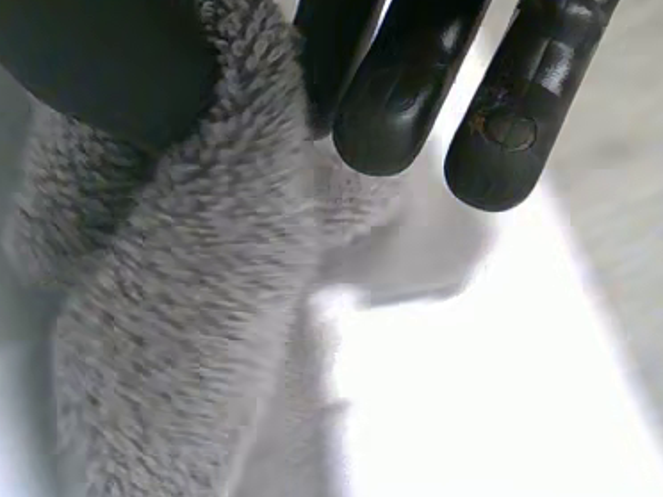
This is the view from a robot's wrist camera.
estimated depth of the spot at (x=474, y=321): 51.6 cm
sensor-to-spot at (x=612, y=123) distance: 62.8 cm
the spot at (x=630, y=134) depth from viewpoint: 62.4 cm
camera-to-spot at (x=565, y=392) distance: 57.0 cm
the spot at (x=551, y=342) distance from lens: 57.8 cm
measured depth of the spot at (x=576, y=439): 56.4 cm
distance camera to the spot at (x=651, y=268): 63.4 cm
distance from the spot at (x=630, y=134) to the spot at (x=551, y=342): 19.9 cm
